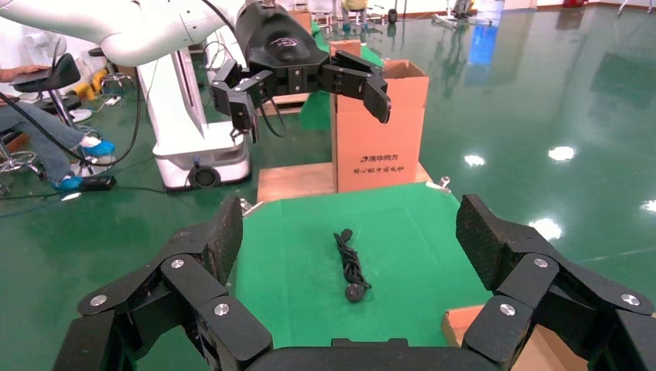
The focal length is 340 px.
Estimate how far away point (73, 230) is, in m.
1.801
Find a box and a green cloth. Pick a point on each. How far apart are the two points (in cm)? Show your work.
Box: pixel (374, 146), depth: about 145.6 cm
Green cloth: pixel (418, 270), depth: about 71.3 cm
Gap across the image: about 35.7 cm
Depth gap = 145.6 - 71.3 = 74.3 cm
Total distance = sqrt(gap across the image^2 + depth gap^2) = sqrt(35.7^2 + 74.3^2) = 82.4 cm
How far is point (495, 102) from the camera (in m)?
2.931
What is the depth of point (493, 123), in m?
2.598
